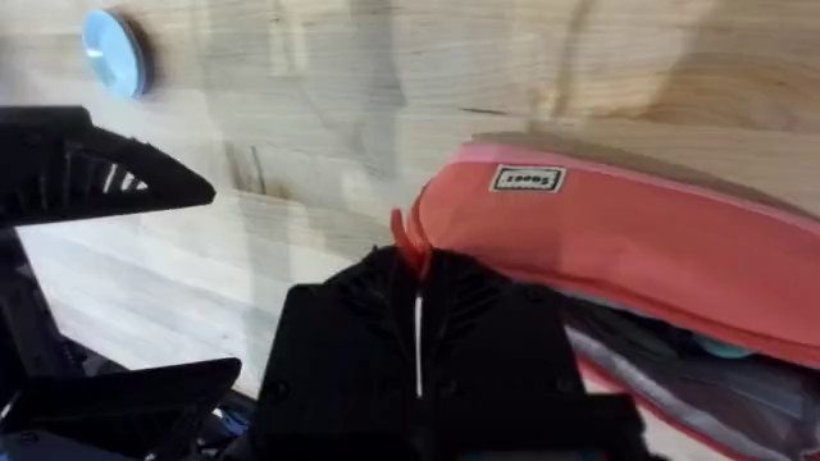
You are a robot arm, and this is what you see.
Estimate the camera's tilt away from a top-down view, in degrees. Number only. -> 39
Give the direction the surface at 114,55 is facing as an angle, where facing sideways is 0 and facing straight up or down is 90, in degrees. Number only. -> 85
